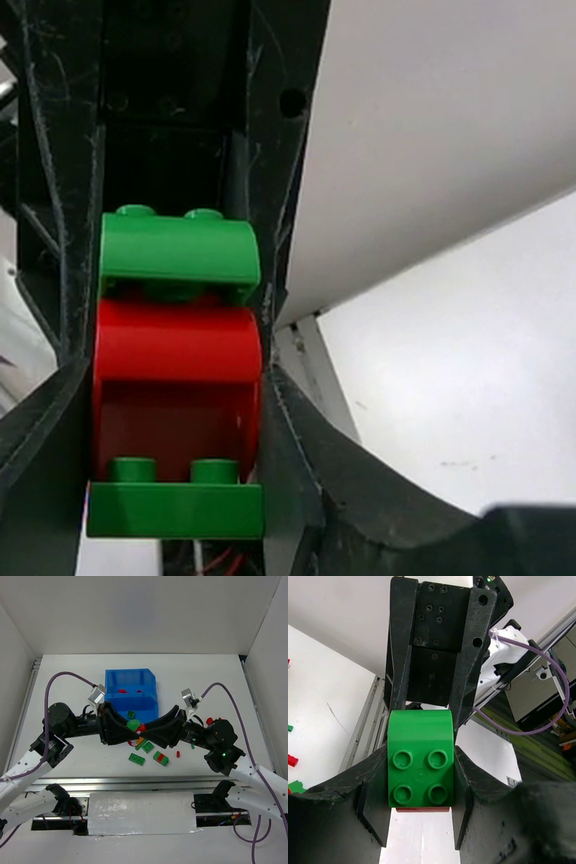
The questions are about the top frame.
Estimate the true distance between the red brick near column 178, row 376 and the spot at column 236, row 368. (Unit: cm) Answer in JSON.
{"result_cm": 1.1}

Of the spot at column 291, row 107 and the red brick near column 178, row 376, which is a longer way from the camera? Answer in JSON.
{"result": "spot at column 291, row 107"}

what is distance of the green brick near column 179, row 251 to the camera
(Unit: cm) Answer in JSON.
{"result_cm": 14.1}

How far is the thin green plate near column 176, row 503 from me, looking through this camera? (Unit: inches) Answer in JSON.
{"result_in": 5.0}

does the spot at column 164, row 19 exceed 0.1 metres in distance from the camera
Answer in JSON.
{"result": true}

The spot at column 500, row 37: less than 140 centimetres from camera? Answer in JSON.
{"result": true}

